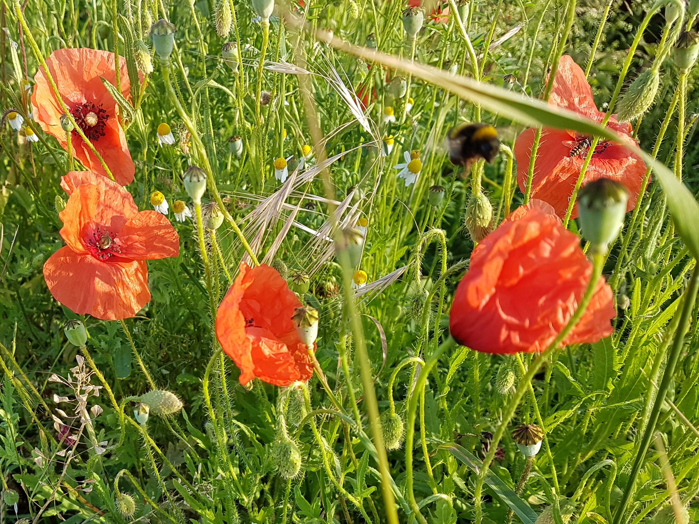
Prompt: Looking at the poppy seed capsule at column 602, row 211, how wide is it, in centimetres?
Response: 1.2

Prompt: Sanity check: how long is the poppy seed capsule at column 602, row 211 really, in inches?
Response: 0.8

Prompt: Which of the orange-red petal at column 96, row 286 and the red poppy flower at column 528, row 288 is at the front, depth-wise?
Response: red poppy flower

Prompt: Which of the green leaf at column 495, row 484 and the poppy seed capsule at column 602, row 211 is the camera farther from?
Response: green leaf

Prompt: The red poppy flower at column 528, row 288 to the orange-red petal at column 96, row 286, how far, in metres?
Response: 0.221

